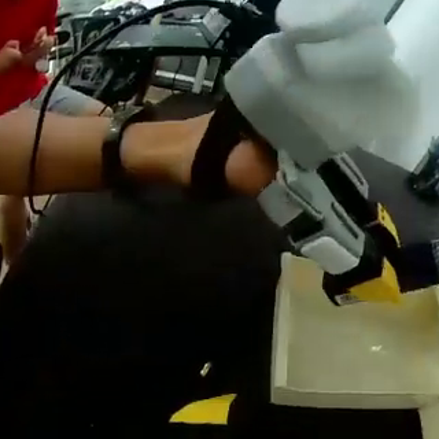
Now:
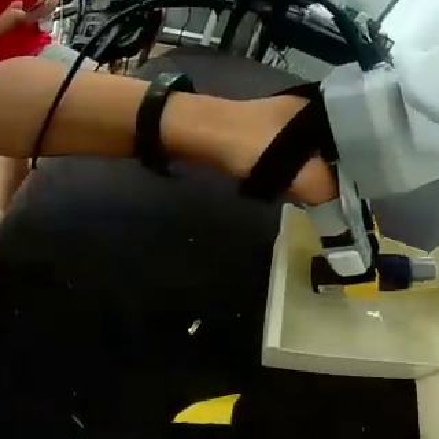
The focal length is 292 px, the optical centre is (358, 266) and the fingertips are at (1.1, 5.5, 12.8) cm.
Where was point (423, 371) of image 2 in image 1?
[424, 399]
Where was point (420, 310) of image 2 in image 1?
[417, 341]
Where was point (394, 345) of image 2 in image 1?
[395, 376]
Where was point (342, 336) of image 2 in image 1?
[346, 372]
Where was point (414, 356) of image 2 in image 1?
[415, 385]
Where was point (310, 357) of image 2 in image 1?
[317, 394]
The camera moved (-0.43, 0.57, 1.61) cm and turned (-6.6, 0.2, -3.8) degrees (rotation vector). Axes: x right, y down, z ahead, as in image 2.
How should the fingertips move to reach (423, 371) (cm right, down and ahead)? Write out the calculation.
Match in image 1: (424, 399)
Lens distortion: too large to triangulate
Depth by eye: about 25.4 cm
Right of the camera: about 6.1 cm
Down from the camera: about 9.8 cm
Offset = (right, down, depth) - fingertips = (6.1, 9.8, 25.4) - (1.1, 5.5, 12.8) = (5.0, 4.3, 12.6) cm
If I closed now, would that point be between the fingertips? no
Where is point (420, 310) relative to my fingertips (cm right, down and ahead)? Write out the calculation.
Match in image 1: (417, 341)
Lens distortion: small
Corrected for the turn = (417, 341) rotated by (6.6, -0.2, 3.8) degrees = (411, 310)
Parallax in x = 411 - 420 = -9 px, too small to triangulate
Depth by eye: about 30.9 cm
Right of the camera: about 6.8 cm
Down from the camera: about 4.8 cm
Offset = (right, down, depth) - fingertips = (6.8, 4.8, 30.9) - (1.1, 5.5, 12.8) = (5.7, -0.7, 18.1) cm
If I closed now, would that point be between the fingertips? no
